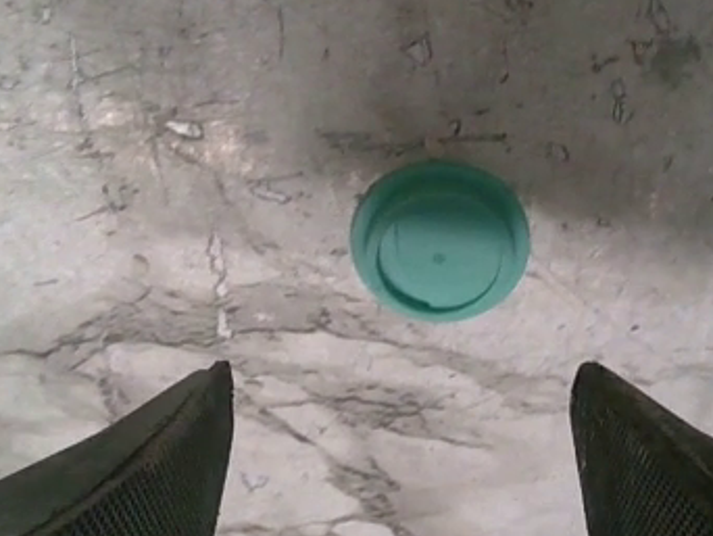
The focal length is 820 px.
Question: I want the one farther from the camera, the spot at <199, 512> or the spot at <668, 338>.
Answer: spot at <668, 338>

Question: I'd like the distance from the camera to the spot at <689, 34>. Give it in cm. Leave out the unit.
Answer: 14.3

Question: Which has the larger distance to the camera, the spot at <311, 147> or the spot at <78, 305>?
Answer: spot at <78, 305>

Question: Tell me the distance between the camera and the spot at <253, 111>. Give it in cm. Leave out the unit.
Answer: 16.0

Question: What is the depth value of the spot at <638, 213>? Give it in cm. Leave out the unit.
Answer: 16.2

Question: Please give distance of the spot at <78, 305> from the spot at <638, 213>. Give it in cm. Leave out the unit.
Answer: 12.4

